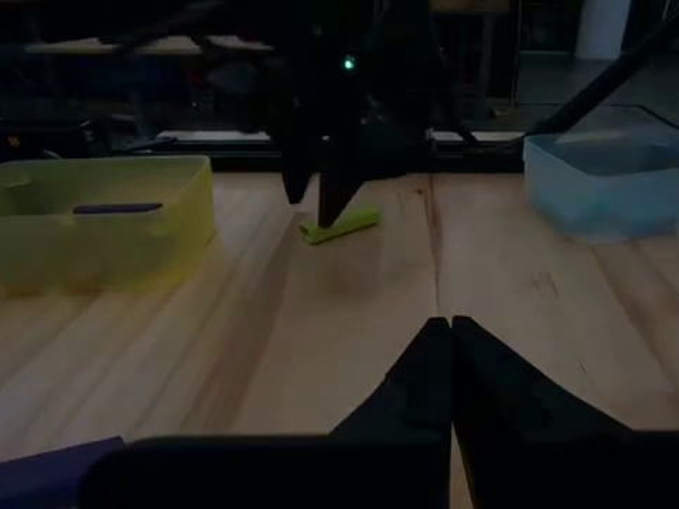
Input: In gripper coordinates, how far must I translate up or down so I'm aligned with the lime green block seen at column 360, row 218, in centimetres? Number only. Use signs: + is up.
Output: -5.6
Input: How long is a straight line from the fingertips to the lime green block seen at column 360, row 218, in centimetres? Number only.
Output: 33.0
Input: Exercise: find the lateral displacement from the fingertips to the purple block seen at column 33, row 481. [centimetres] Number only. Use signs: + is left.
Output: +17.7
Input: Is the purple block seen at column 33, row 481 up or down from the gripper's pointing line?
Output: down
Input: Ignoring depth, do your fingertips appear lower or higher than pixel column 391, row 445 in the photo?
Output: Higher
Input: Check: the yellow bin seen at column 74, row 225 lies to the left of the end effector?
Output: Yes
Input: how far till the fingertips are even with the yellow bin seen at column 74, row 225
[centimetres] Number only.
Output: 20.2
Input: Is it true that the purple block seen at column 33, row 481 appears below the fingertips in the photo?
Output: Yes
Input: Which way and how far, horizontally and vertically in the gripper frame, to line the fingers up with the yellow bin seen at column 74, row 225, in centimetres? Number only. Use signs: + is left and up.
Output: +24.0, -2.9
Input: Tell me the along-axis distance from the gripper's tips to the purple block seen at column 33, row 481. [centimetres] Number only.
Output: 5.8
